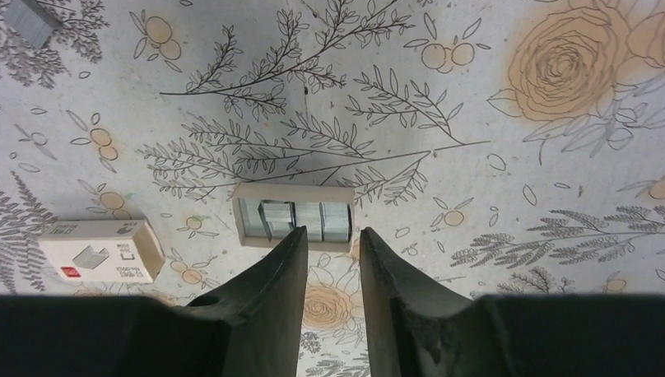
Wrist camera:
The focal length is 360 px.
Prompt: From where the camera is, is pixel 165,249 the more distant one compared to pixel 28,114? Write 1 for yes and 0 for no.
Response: 1

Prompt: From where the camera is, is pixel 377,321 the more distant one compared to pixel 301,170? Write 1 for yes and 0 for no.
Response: 0

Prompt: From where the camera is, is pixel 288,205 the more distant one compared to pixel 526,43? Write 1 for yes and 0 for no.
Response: 1

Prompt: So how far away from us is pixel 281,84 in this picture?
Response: ~144 millimetres.

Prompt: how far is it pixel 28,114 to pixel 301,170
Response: ~126 millimetres.

